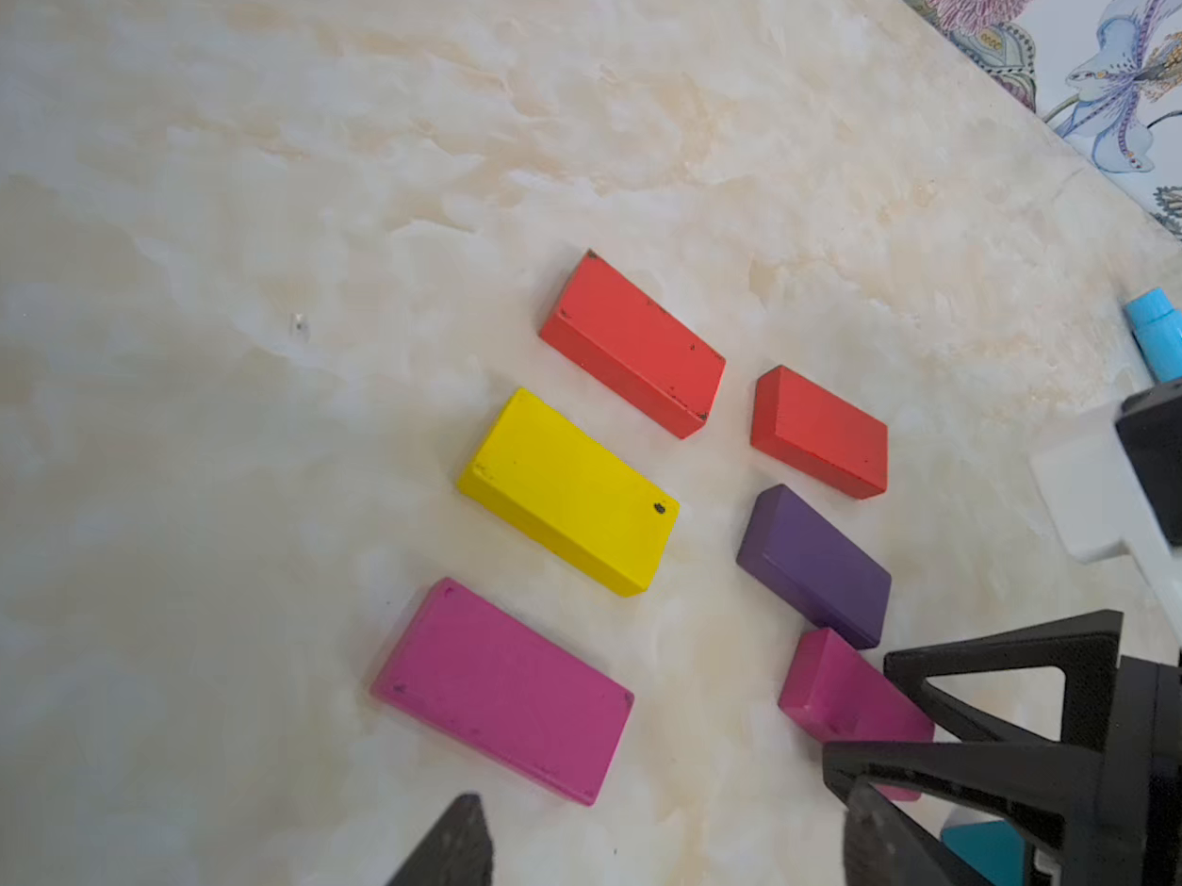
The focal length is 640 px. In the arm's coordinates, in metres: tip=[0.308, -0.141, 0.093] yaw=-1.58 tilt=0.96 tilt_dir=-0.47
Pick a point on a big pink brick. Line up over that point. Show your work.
Big pink brick: pixel (503, 689)
Spot straight below the gripper: (491, 787)
Offset right in the picture ≈ -0.004 m
Offset up in the picture ≈ 0.022 m
Picture right, in the arm's axes = (cos(yaw), sin(yaw)) = (cos(-1.58), sin(-1.58)) = (-0.009, -1.000)
Picture up, in the arm's axes = (-sin(yaw), cos(yaw)) = (1.000, -0.009)
Move = offset right · picture right + offset up · picture up = -0.004 · (-0.009, -1.000) + 0.022 · (1.000, -0.009) = (0.022, 0.004) m
Goal = tip + move = (0.308, -0.141) + (0.022, 0.004) = (0.330, -0.137) m
Length of the move = √(0.022² + 0.004²) = 0.022 m
Lined up before moving (within 0.02 m)? 0.022 ≥ 0.02, so no
